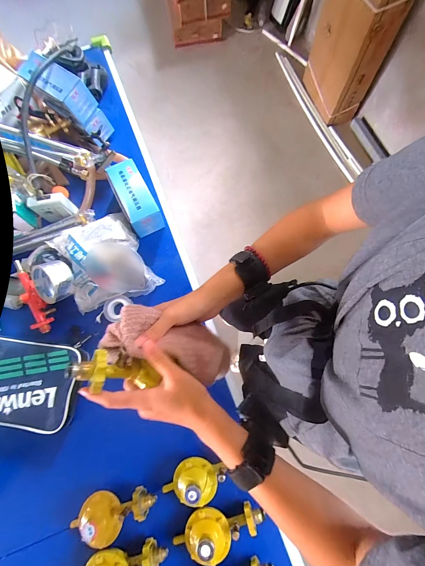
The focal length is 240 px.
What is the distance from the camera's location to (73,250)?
53.5 cm

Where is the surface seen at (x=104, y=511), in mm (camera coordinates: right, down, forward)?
(-200, 422, 442)

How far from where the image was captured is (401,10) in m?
1.046

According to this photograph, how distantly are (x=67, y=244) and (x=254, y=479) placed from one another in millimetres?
566

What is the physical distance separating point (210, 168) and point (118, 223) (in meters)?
1.126

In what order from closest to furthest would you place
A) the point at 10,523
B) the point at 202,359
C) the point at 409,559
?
the point at 409,559 → the point at 202,359 → the point at 10,523

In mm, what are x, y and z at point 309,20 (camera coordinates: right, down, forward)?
(713, -1928, 1753)

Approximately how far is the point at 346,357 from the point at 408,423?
0.303 ft

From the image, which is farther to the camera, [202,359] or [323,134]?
[323,134]

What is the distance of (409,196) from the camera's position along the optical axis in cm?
21.1

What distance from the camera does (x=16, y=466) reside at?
0.519m

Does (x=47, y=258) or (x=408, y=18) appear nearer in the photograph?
(x=47, y=258)

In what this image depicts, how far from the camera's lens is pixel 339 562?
0.711 ft

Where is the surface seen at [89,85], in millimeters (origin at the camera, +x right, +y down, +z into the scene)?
(-371, -595, 718)

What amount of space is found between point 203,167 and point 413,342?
1622 millimetres

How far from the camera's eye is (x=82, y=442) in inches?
20.61

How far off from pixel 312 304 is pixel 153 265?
390mm

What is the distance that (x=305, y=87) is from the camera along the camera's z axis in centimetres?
174.7

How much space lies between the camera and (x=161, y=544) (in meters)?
0.462

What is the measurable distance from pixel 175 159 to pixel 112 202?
1.138 metres

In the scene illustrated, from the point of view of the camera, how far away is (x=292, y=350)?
0.388m

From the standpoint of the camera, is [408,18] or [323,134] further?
[323,134]

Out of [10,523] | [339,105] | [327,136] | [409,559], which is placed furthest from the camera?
[327,136]
